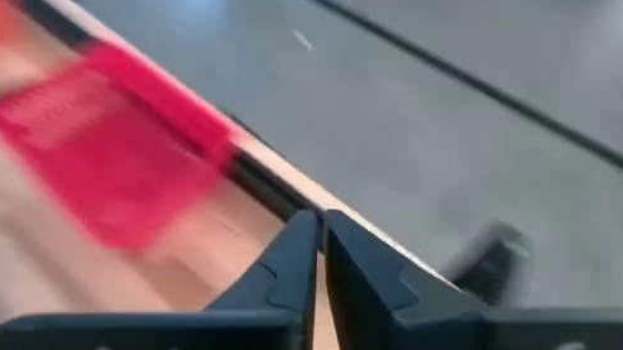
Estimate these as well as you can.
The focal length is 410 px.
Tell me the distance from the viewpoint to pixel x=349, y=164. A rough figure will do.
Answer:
132 cm
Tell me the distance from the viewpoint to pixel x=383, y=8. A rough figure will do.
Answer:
187 cm
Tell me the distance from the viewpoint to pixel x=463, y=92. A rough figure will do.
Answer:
159 cm
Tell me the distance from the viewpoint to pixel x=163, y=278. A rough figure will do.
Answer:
27 cm
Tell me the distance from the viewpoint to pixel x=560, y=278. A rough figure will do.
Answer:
120 cm
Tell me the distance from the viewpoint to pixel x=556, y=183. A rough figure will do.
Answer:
139 cm
